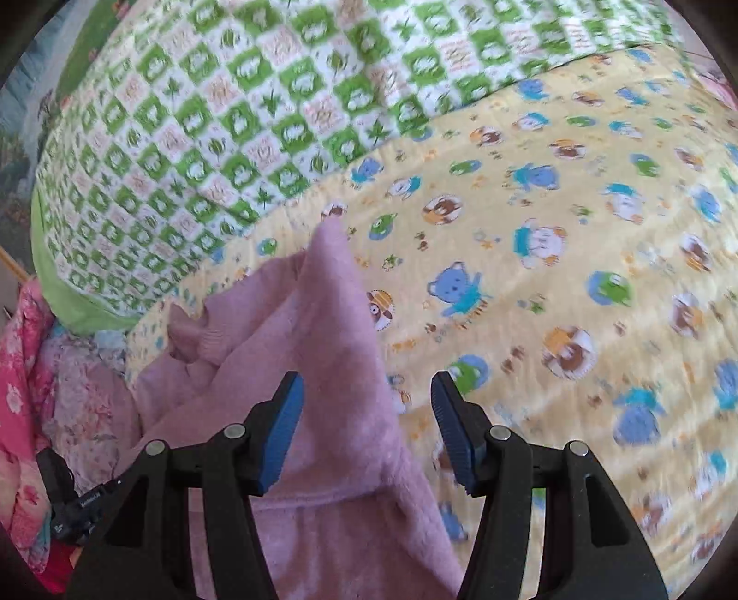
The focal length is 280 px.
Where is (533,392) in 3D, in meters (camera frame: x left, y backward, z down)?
(-0.092, -0.131, 0.048)

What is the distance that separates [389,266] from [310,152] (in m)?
0.173

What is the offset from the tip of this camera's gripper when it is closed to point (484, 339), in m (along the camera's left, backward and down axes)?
(-0.070, -0.028, -0.016)

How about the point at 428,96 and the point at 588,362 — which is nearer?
the point at 588,362

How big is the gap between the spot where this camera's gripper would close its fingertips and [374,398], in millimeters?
32

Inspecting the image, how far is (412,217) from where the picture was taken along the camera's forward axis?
0.212m

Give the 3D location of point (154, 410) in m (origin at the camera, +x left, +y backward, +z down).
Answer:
(0.295, -0.295, 0.148)

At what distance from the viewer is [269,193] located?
0.314m

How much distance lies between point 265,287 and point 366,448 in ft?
0.580

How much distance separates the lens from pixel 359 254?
0.232 metres

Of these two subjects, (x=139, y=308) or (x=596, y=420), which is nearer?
(x=596, y=420)

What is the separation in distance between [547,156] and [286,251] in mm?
263

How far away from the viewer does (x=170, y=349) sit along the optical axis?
0.306 metres

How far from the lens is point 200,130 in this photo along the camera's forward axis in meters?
0.229

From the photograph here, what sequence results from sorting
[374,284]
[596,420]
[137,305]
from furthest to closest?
[137,305], [374,284], [596,420]

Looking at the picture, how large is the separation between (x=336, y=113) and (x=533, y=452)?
309 millimetres

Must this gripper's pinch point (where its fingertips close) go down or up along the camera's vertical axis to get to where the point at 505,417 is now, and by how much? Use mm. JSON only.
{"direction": "down", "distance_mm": 26}

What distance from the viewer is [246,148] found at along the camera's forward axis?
0.261 meters

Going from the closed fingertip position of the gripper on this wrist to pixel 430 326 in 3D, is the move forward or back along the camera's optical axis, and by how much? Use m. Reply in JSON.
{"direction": "forward", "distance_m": 0.050}

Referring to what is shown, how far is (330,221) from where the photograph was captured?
0.213m

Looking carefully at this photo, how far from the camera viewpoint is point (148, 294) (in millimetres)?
424

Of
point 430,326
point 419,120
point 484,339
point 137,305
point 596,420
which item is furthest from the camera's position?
point 137,305

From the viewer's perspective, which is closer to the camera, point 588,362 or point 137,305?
point 588,362

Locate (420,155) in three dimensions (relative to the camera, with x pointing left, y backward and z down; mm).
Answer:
(-52, -236, -140)

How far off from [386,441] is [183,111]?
358mm

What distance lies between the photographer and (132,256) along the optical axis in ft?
1.133

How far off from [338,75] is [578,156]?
9.02 inches
